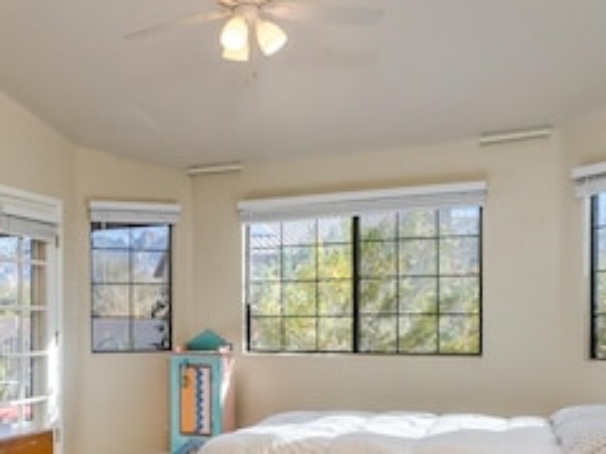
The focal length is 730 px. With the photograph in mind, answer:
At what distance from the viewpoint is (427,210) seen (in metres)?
5.68

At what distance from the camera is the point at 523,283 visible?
5.34 m

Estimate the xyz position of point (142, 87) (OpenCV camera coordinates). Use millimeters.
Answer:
(-1051, -889, 4720)

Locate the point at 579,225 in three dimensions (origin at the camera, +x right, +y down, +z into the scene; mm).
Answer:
(1702, 33, 5147)

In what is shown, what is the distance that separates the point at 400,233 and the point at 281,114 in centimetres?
131

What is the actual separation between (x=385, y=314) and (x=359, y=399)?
68 centimetres

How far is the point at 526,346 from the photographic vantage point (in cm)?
526

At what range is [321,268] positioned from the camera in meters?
5.88

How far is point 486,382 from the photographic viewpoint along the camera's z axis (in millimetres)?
5316

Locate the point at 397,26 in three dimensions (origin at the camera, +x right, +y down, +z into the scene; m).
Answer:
(0.44, -1.01, 4.14)

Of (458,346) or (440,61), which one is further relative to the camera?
(458,346)

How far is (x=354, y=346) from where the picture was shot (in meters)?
5.69

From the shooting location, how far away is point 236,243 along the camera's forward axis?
6002 millimetres

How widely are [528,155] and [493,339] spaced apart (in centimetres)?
127

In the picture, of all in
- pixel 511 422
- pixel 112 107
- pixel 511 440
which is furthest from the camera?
pixel 112 107

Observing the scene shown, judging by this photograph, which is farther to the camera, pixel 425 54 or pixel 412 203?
pixel 412 203

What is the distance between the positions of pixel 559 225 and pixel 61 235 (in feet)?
11.4

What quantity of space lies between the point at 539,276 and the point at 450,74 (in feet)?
5.13

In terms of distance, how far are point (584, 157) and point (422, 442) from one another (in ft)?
8.21

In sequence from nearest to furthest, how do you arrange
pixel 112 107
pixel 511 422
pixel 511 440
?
pixel 511 440
pixel 511 422
pixel 112 107

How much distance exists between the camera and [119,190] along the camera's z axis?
577 cm

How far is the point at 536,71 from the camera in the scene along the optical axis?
15.1 ft

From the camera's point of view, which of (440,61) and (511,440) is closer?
(511,440)
